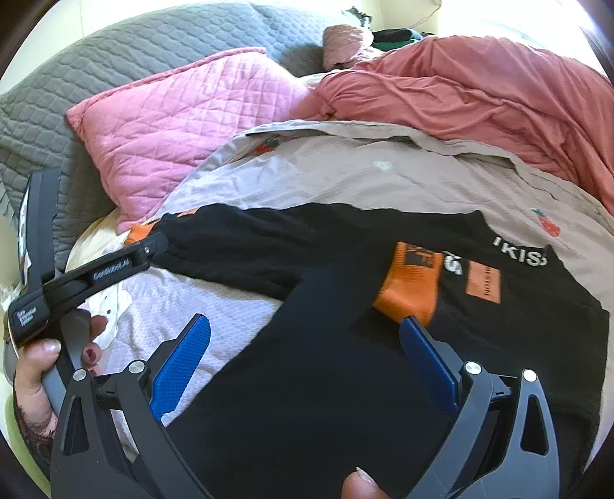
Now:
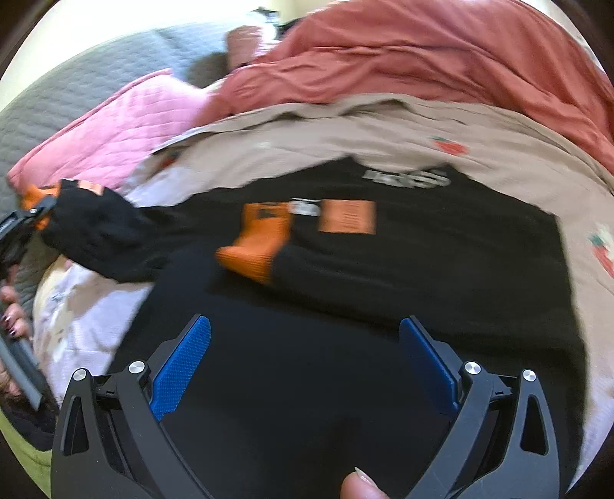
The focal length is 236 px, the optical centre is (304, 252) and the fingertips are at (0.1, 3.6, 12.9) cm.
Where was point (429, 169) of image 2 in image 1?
[538, 248]
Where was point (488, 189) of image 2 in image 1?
[571, 278]
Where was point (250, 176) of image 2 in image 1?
[375, 200]
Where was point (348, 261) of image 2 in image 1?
[484, 327]
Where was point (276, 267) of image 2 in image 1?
[436, 324]
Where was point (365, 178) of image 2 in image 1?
[495, 245]
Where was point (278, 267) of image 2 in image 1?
[437, 325]
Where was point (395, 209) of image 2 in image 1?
[513, 282]
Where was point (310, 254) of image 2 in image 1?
[459, 315]
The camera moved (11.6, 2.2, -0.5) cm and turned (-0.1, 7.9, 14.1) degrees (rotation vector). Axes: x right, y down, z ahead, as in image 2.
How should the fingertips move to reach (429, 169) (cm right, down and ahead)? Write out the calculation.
In image 1: (538, 248)
Lens distortion: too large to triangulate
Estimated depth ≈ 23.6 cm
Right of the camera ≈ 14.6 cm
Down from the camera ≈ -9.8 cm
From the fingertips = (right, down, depth) - fingertips = (14.6, -9.8, 23.6) - (0.1, 3.6, 12.9) = (14.5, -13.4, 10.7) cm
Between the fingers? no
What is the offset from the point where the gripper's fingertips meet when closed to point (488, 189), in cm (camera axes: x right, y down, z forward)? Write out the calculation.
In image 1: (571, 278)
Lens distortion: too large to triangulate
Estimated depth ≈ 20.3 cm
Right of the camera ≈ 21.1 cm
Down from the camera ≈ -7.3 cm
From the fingertips = (right, down, depth) - fingertips = (21.1, -7.3, 20.3) - (0.1, 3.6, 12.9) = (21.0, -10.9, 7.4) cm
Between the fingers? no
